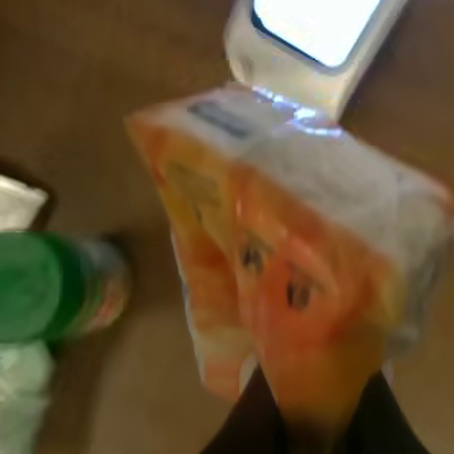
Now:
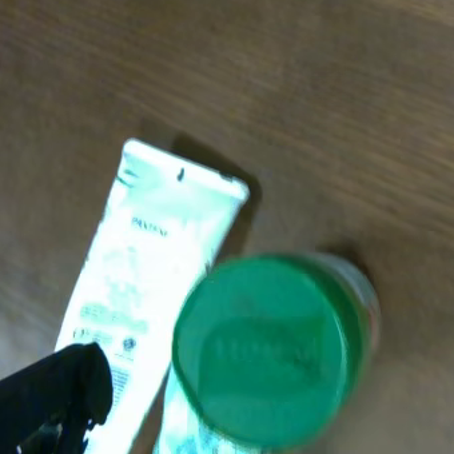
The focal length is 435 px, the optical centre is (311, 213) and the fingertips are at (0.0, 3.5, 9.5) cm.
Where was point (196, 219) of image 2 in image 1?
[4, 214]
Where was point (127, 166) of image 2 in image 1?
out of view
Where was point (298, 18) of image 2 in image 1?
[85, 82]
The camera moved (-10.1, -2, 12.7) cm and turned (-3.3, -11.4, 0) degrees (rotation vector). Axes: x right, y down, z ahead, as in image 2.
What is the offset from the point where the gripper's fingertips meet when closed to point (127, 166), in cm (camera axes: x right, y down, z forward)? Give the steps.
In image 1: out of view, so can't triangulate
Depth by eye ~ 24.1 cm
Right of the camera = (x - centre x) * depth / focal length = (127 - 311) * 24.1 / 435 = -10.2 cm
Down from the camera = (y - centre y) * depth / focal length = (166 - 213) * 24.1 / 435 = -2.6 cm
Offset = (right, down, depth) - fingertips = (-10.2, -2.6, 24.1) - (0.0, 3.5, 9.5) = (-10.2, -6.1, 14.6) cm
Between the fingers? no
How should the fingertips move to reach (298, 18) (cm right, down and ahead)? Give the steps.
In image 1: (85, 82)
Lens distortion: small
With the camera's turn undone = (85, 82) rotated by (3.3, 11.4, 0) degrees = (183, 65)
Parallax in x = 183 - 298 = -115 px
Pixels from centre = 183 - 311 = -128 px
Depth = (focal length * move right - pixels from centre * move ahead) / parallax = (435 * (-10.1) - (-128) * 12.7) / (-115) = (-4393.5 - (-1625.6)) / (-115) = -2767.9 / (-115) = 24.1 cm
Right of the camera = (x - centre x) * depth / focal length = (298 - 311) * 24.1 / 435 = -0.7 cm
Down from the camera = (y - centre y) * depth / focal length = (18 - 213) * 24.1 / 435 = -10.8 cm
Offset = (right, down, depth) - fingertips = (-0.7, -10.8, 24.1) - (0.0, 3.5, 9.5) = (-0.7, -14.3, 14.6) cm
Between the fingers? no
